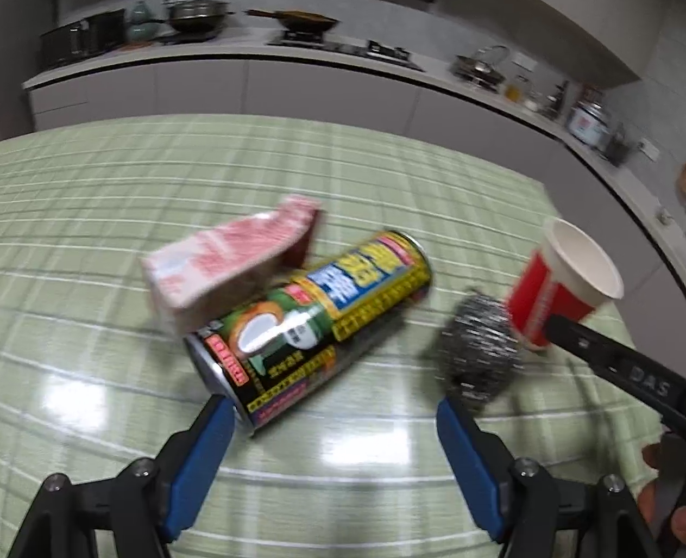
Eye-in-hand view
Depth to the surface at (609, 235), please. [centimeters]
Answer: 115.1 centimeters, roughly.
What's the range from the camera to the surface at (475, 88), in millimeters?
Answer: Roughly 1442 millimeters.
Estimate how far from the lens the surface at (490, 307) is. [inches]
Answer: Depth: 7.3 inches.
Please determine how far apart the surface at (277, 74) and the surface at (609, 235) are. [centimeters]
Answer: Approximately 168.1 centimeters.
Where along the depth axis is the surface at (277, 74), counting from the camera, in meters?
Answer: It's roughly 1.300 meters from the lens.
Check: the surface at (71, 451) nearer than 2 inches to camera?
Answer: No
